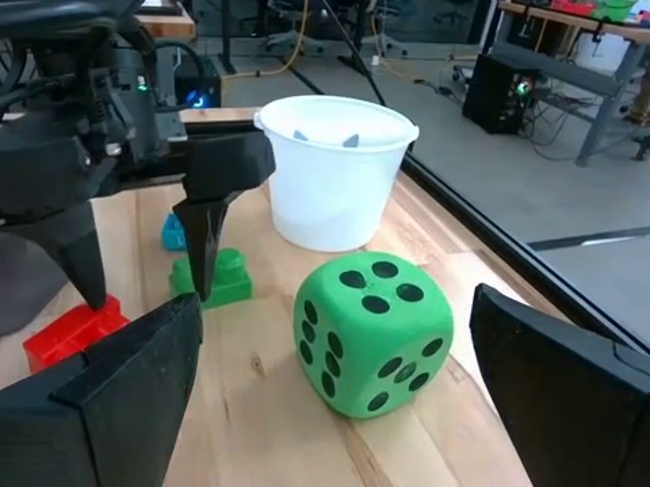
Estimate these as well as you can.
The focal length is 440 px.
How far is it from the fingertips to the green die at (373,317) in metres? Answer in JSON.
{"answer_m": 0.148}
